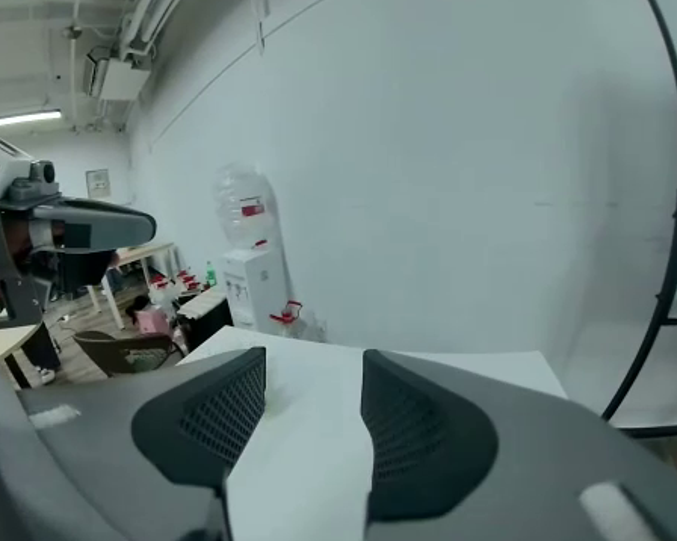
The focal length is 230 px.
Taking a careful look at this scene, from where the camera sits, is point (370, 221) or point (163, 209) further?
point (163, 209)

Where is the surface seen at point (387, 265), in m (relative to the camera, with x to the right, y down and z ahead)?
(0.216, -0.021, 1.005)

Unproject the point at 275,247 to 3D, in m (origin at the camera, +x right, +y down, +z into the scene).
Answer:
(-0.371, -0.135, 1.315)

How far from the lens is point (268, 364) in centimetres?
52.1

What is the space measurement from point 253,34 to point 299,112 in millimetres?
719

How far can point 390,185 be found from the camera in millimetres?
870

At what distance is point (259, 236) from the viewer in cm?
123.7

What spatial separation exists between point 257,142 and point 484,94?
3.805 ft

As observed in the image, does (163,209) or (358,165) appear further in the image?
(163,209)

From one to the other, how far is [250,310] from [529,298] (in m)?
1.313

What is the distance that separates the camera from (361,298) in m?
1.147

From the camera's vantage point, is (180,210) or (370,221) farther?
(180,210)

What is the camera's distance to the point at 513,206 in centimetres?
66.2

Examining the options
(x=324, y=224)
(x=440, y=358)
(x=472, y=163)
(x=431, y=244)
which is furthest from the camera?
(x=324, y=224)

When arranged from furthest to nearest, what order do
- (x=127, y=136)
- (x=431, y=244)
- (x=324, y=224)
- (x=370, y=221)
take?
1. (x=127, y=136)
2. (x=324, y=224)
3. (x=370, y=221)
4. (x=431, y=244)

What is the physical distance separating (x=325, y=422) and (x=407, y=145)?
888 mm

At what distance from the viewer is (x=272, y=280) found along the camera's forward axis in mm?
1307

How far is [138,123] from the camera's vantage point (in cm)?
228.8

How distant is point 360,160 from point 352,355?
75.8cm

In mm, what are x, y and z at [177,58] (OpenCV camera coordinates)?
(-1556, -2049, 1347)

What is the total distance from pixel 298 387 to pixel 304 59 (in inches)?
52.03

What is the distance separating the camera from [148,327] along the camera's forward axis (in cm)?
120.7

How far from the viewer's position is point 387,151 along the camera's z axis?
2.710 ft
